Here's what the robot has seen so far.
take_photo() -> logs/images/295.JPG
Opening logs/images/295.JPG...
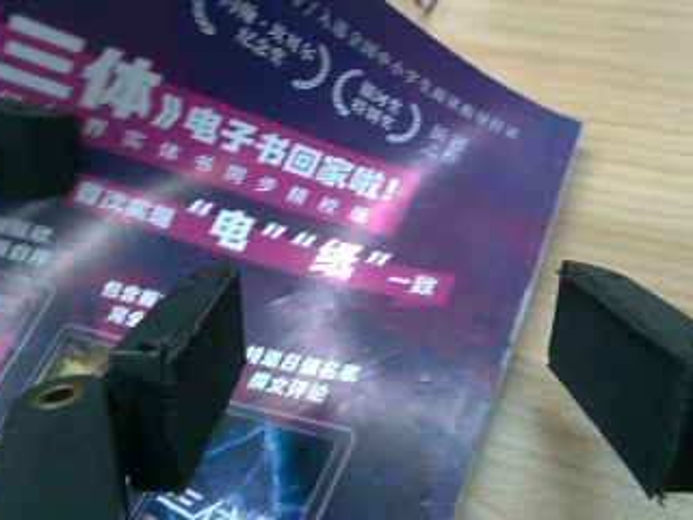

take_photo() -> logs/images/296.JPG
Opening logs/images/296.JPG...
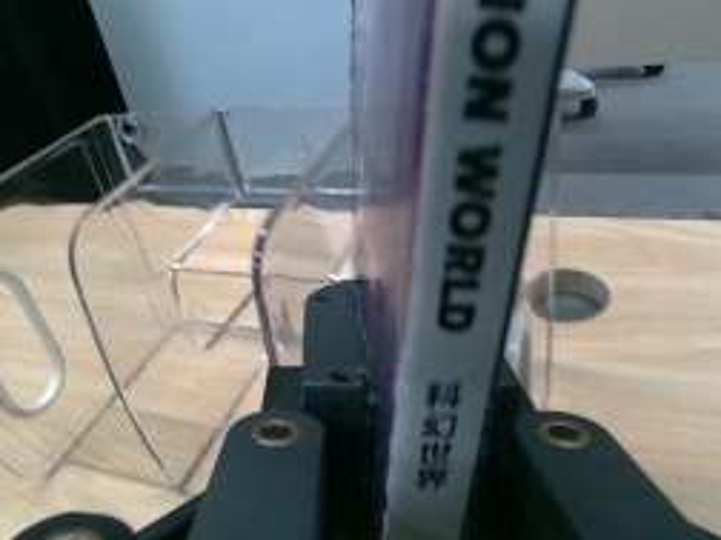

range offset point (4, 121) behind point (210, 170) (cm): 124.2
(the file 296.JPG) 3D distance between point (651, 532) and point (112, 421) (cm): 33.6
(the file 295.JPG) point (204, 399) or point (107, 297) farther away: point (107, 297)
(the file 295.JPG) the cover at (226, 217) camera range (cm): 14.9
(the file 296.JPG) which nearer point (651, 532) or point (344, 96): point (651, 532)
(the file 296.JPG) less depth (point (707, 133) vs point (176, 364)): point (176, 364)
